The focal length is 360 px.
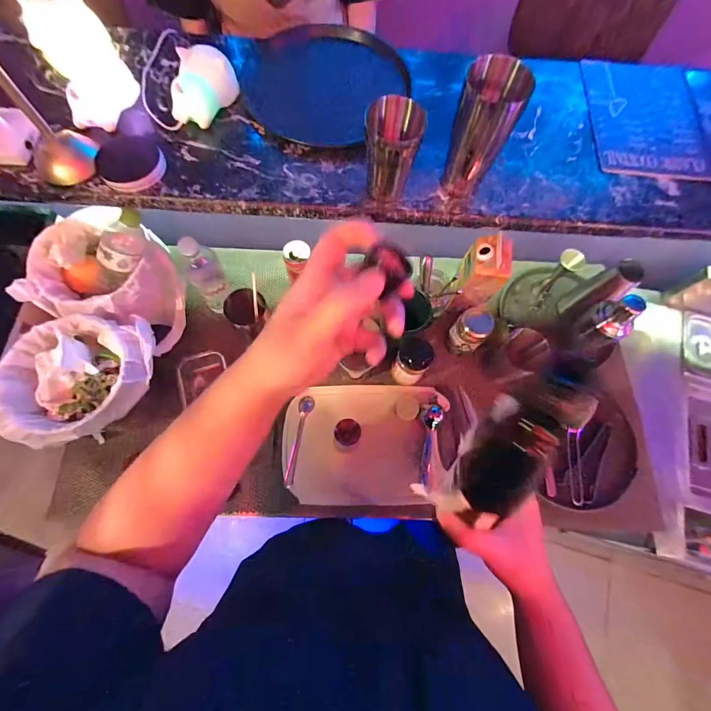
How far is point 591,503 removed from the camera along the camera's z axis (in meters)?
0.703

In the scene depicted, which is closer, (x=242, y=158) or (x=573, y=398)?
(x=242, y=158)

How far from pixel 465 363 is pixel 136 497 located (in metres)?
0.669

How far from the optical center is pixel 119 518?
31.4 centimetres

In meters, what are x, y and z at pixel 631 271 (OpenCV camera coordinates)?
(0.577, -0.175, 0.742)

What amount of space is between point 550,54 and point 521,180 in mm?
849

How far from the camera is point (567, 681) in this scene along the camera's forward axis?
34.5cm

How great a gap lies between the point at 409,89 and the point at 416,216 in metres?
0.290

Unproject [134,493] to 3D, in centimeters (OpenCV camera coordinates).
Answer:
(-19.6, 12.2, 31.5)

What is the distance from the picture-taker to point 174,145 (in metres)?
0.628

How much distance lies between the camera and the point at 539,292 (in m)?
0.890

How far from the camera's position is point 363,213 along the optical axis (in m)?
0.606

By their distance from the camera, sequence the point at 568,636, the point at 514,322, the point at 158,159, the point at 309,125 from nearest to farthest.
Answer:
the point at 568,636 → the point at 158,159 → the point at 309,125 → the point at 514,322

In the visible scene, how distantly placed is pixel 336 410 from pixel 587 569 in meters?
1.500

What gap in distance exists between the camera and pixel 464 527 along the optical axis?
373mm

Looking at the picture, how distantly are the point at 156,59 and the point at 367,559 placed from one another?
105.3 centimetres

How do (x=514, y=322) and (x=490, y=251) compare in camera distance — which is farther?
(x=514, y=322)

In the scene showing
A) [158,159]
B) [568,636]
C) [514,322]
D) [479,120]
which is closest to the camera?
[568,636]

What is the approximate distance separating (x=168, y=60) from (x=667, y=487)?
1.347m

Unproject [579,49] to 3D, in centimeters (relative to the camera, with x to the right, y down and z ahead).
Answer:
(66.6, -91.0, 105.6)

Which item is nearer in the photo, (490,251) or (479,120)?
(479,120)

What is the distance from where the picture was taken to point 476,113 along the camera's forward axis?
0.494 meters

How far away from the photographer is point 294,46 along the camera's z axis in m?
0.715
